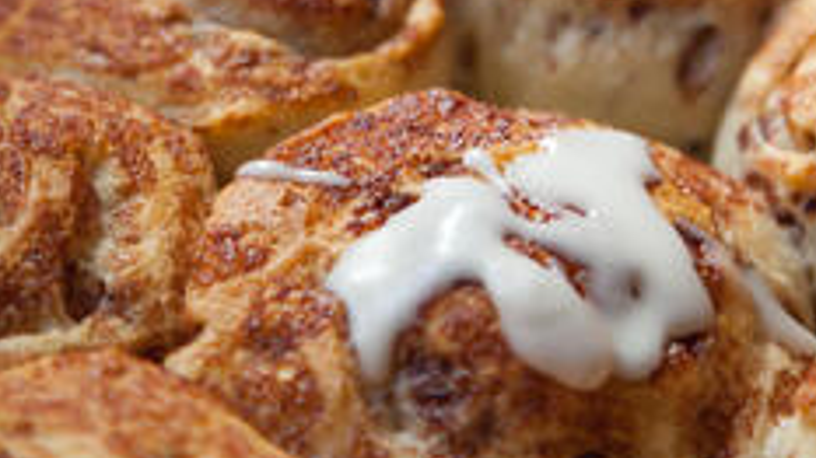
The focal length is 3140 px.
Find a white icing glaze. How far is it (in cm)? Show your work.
Pixel: (516, 281)
Edges: (330, 270), (691, 260)
Span in the image = √((691 - 330)² + (270 - 260)²) = 361 px
Actual span ≈ 4.4 cm
Distance from the camera = focal length · actual span / span in the image = 3140 · 4.4 / 361 = 38.3 cm
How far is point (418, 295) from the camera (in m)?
0.380
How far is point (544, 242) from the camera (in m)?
0.387
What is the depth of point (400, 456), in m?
0.372
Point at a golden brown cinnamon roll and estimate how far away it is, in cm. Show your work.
Pixel: (492, 302)
Edges: (190, 295), (800, 309)
Span in the image = √((800 - 190)² + (309 - 295)²) = 610 px
Actual span ≈ 7.5 cm
Distance from the camera = focal length · actual span / span in the image = 3140 · 7.5 / 610 = 38.6 cm
